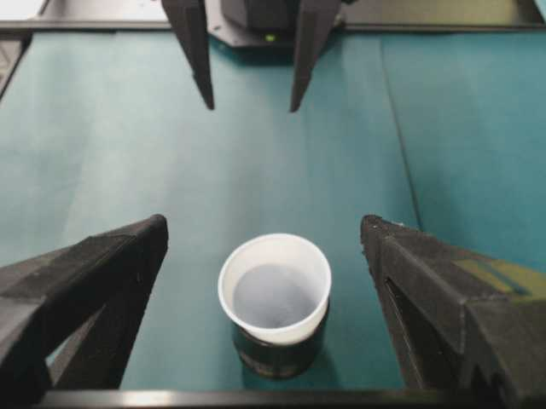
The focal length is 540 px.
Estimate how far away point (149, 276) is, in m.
0.116
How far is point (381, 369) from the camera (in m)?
0.419
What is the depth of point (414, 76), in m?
0.661
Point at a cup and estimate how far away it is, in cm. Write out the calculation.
Location: (275, 279)
Edges: (274, 234), (274, 377)
Size in the image = 377 - 234 = 143 px
Physical size: about 10.8 cm
Distance from the camera = focal length * physical size / size in the image = 540 * 10.8 / 143 = 40.8 cm
